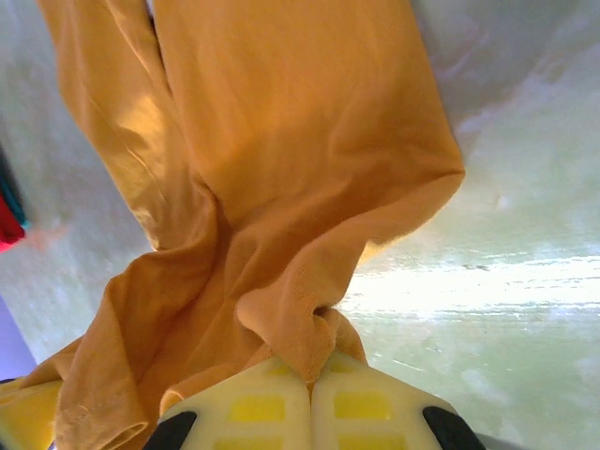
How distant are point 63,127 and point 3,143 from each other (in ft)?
0.440

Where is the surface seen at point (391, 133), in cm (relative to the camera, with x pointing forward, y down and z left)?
(16.6, -4.2, -4.0)

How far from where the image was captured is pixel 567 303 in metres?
0.156

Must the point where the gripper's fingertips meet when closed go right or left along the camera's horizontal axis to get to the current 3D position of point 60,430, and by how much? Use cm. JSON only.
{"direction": "left", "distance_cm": 10.6}

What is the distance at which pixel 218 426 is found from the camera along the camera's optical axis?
60mm

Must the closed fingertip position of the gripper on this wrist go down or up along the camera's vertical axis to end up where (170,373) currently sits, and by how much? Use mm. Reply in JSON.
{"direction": "down", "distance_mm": 42}

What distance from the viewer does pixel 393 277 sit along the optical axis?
19.6cm

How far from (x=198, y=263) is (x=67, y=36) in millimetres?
184

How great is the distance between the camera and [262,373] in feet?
0.257

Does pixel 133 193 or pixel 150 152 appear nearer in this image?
pixel 150 152

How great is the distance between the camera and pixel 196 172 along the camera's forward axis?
224mm

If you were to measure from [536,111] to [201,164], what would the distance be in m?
0.169

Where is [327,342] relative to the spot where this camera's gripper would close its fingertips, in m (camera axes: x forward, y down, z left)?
(-0.008, -0.009, -0.004)

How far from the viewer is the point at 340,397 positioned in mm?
69

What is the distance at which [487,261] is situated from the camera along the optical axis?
168mm

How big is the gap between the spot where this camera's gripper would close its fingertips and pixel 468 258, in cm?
11.2

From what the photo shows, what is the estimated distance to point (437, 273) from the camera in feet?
0.598

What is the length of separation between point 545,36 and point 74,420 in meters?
0.242

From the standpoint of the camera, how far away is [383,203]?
0.568 ft

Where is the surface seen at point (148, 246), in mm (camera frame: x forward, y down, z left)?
(308, 17, 130)

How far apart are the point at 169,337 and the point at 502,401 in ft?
0.603

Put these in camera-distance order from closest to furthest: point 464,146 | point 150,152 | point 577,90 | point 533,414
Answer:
point 577,90 < point 464,146 < point 533,414 < point 150,152

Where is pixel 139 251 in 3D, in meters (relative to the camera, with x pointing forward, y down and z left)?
(0.319, 0.023, 0.143)

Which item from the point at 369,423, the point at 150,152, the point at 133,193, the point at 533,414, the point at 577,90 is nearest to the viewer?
the point at 369,423

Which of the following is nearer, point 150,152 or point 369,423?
point 369,423

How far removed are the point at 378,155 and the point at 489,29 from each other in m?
0.065

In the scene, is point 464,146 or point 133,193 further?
point 133,193
